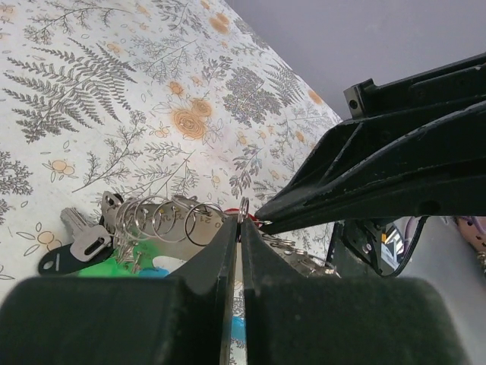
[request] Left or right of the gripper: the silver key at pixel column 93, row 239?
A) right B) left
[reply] B
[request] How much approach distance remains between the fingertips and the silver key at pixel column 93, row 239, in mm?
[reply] 17 millimeters
